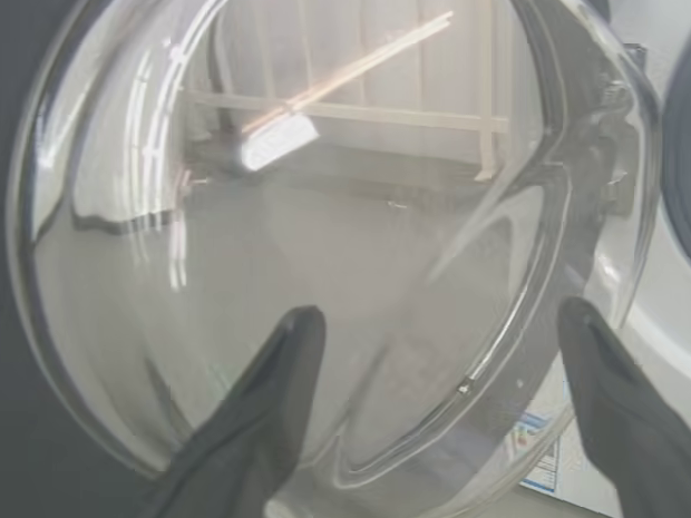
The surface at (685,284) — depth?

445 millimetres

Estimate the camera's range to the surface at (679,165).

405 millimetres

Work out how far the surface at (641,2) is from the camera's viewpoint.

382 millimetres

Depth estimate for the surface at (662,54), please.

386 millimetres

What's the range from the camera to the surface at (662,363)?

466 millimetres

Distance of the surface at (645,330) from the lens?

471 millimetres

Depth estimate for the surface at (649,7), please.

380 millimetres

